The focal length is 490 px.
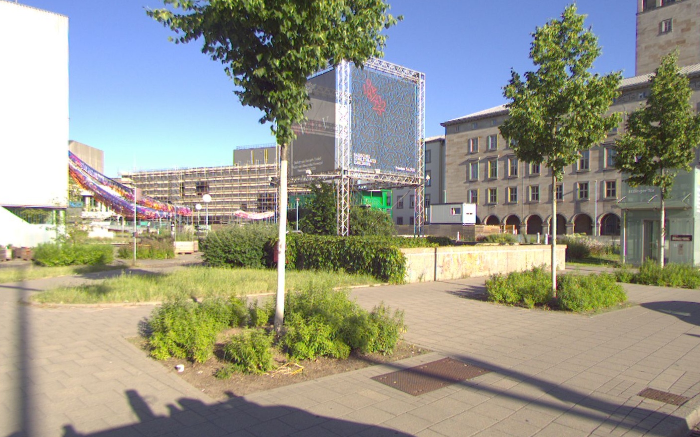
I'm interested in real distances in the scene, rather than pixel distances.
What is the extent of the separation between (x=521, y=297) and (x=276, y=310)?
5594 millimetres

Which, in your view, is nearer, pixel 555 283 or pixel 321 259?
pixel 555 283

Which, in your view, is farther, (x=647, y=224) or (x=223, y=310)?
(x=647, y=224)

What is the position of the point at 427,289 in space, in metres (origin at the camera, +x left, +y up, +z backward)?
(-1.82, -1.60, -11.45)

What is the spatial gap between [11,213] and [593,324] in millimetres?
29884

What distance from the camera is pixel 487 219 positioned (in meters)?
79.7

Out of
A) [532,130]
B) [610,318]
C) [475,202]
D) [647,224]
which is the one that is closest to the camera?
[610,318]

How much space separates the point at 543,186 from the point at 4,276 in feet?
230

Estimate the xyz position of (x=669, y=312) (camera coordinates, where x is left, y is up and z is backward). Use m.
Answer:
(-5.83, -1.66, -9.01)

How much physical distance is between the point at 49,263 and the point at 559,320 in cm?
1971

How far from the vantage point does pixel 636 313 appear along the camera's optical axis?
8813 millimetres

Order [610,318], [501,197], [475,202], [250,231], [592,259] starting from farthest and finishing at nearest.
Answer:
[501,197]
[475,202]
[592,259]
[250,231]
[610,318]

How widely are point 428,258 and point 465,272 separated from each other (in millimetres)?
1799

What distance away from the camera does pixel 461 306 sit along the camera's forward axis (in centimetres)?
915

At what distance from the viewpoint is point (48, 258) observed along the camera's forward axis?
1991 centimetres

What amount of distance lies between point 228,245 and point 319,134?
277 inches

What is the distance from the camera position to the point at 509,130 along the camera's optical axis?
1205 cm

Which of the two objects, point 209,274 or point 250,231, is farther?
point 250,231

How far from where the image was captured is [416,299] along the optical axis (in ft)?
31.8

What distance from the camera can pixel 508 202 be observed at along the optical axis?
76.7 m

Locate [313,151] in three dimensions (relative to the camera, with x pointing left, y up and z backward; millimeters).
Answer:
(1639, 2903, -22190)

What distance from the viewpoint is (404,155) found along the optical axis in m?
22.9

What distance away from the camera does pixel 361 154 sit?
69.4 ft
